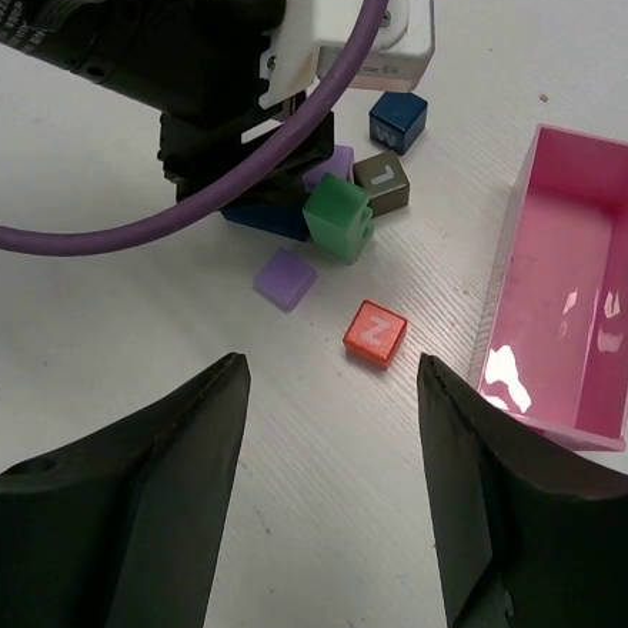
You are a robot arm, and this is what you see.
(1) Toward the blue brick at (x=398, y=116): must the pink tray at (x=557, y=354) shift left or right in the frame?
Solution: left
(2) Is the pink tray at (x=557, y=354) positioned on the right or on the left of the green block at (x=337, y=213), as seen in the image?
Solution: right
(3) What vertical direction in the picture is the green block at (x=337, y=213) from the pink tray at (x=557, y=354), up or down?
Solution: up
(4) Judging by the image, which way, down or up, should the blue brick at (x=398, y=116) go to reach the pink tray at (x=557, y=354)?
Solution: down
